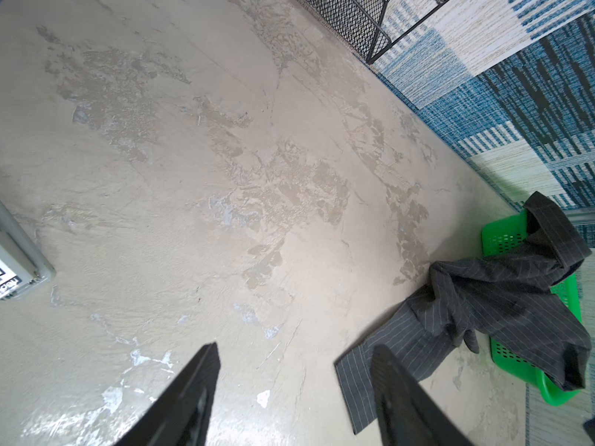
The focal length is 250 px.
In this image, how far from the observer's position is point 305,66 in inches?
15.42

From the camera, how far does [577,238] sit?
1.415 feet

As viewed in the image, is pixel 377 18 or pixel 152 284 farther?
pixel 377 18

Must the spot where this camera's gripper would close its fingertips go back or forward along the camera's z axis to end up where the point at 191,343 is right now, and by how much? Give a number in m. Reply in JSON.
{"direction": "forward", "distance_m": 0.174}

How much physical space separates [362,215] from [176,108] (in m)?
0.302

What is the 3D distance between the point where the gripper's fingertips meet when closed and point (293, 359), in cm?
25.9

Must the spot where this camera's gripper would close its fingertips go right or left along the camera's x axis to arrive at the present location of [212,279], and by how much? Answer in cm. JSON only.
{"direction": "left", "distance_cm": 9.5}

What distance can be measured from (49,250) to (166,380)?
0.158 m

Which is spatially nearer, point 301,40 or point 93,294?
point 93,294

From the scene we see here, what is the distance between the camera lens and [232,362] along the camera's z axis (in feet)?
0.946

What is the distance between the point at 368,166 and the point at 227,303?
0.310 metres

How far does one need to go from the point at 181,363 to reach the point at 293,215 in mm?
207

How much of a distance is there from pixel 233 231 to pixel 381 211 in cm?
26.6

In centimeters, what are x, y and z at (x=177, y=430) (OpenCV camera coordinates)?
(-3.0, 4.9, 6.4)

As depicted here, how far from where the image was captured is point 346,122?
0.423 m

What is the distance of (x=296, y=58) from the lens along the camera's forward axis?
0.384 metres

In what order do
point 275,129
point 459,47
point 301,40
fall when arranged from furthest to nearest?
point 459,47 → point 301,40 → point 275,129

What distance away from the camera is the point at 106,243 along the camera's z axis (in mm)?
240

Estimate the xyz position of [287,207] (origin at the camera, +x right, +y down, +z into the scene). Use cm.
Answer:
(-1.5, -2.0, 34.6)

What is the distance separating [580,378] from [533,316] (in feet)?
0.599

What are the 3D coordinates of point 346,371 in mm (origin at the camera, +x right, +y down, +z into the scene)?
(70, 198, 361)

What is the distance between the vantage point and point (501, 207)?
0.694 meters

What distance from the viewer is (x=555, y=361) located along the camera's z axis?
0.487 m

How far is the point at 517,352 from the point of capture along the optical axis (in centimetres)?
47.8

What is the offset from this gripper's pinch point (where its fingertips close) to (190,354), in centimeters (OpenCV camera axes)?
(-11.2, 8.2, 17.2)

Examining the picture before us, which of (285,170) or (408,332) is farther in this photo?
(408,332)

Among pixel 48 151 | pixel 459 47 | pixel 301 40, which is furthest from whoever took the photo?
pixel 459 47
